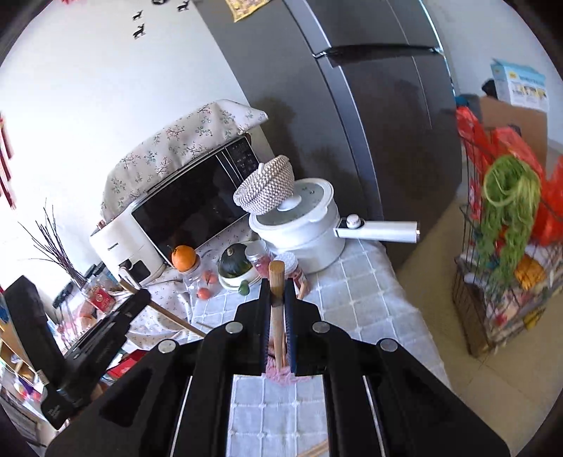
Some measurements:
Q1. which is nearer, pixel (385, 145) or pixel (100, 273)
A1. Pixel (385, 145).

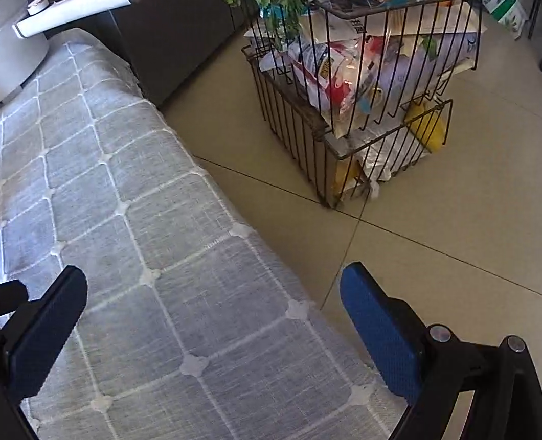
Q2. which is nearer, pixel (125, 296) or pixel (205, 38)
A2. Pixel (125, 296).

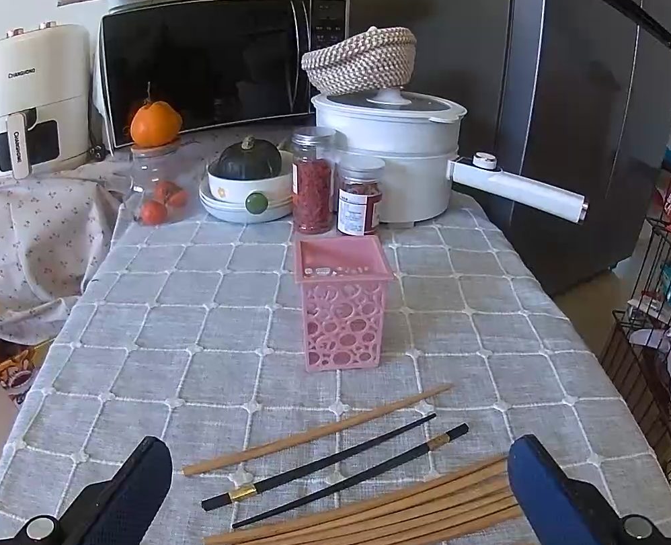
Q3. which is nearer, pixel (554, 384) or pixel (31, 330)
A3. Pixel (554, 384).

